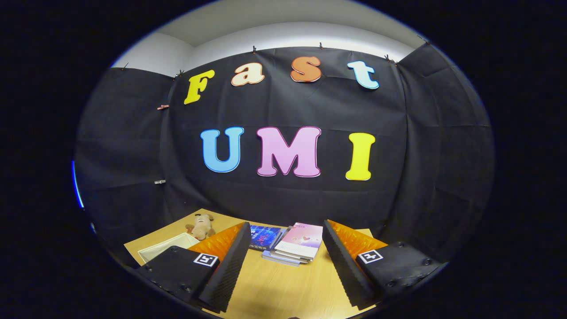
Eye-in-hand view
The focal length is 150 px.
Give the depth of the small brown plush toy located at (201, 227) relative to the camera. 62.6 cm
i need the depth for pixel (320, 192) 82.2 cm
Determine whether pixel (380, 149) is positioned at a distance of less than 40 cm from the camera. no
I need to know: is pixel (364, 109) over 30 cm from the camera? yes
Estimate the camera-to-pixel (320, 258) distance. 47.9 cm
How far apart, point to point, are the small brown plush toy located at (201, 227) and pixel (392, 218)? 122.0 cm
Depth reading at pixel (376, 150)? 75.9 cm
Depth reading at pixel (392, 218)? 76.7 cm
